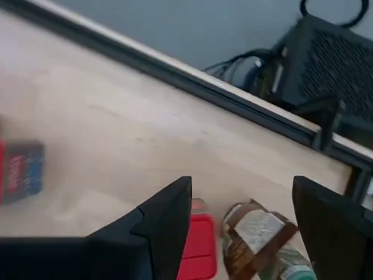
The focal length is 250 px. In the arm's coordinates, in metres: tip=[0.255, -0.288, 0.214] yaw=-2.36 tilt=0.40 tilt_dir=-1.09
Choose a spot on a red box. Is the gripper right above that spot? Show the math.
Red box: at (194, 249)
Going straight down, the gripper lands at: (205, 159)
Gap right in the image ≈ -0.016 m
Gap up in the image ≈ -0.084 m
Image right, in the arm's axes = (cos(yaw), sin(yaw)) = (cos(-2.36), sin(-2.36)) = (-0.710, -0.704)
Image up, in the arm's axes = (-sin(yaw), cos(yaw)) = (0.704, -0.710)
Move = gap right × image right + gap up × image up = -0.016 × (-0.710, -0.704) + (-0.084) × (0.704, -0.710) = (-0.048, 0.071) m
Target = tip + move = (0.255, -0.288) + (-0.048, 0.071) = (0.207, -0.217) m
Length of the move = √((-0.048)² + 0.071²) = 0.086 m
Lined up (within 0.02 m)? 0.086 ≥ 0.02, so no
